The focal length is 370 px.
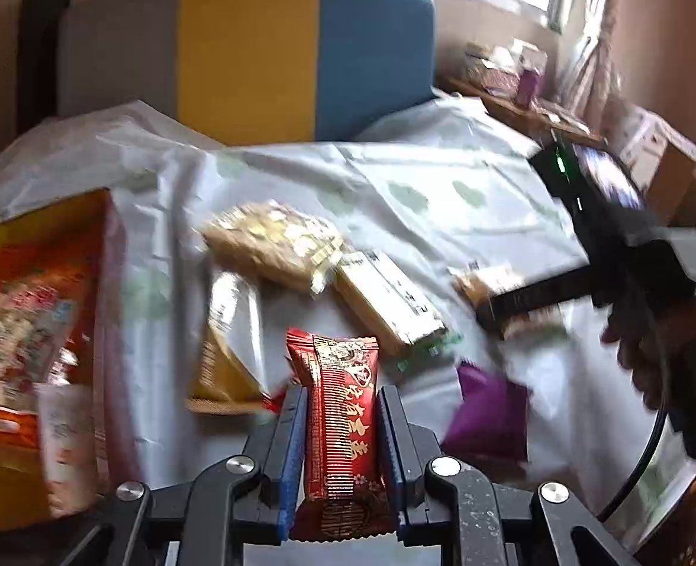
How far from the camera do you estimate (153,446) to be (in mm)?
161

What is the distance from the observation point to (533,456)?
0.594ft

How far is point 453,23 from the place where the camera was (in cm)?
113.9

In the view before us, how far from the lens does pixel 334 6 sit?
790 mm

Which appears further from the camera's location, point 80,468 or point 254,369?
point 254,369

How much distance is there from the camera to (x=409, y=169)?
0.476 meters

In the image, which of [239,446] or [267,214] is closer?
[239,446]

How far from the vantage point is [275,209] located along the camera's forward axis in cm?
31.2

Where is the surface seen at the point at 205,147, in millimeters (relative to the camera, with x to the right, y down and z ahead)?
(-332, -321, 769)

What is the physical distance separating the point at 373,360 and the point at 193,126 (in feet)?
3.106

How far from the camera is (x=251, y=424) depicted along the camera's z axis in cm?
18.0

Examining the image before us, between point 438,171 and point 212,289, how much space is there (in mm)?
371

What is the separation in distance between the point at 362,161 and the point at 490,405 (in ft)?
1.226

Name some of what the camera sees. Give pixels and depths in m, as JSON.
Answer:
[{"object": "red snack bar", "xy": [340, 420], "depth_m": 0.099}]

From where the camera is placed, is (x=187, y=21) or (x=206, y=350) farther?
(x=187, y=21)

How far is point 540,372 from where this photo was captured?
23.6 cm

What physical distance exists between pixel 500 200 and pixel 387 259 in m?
0.261

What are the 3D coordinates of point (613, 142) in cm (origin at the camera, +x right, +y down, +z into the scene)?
(127.6, -69.1, 131.0)
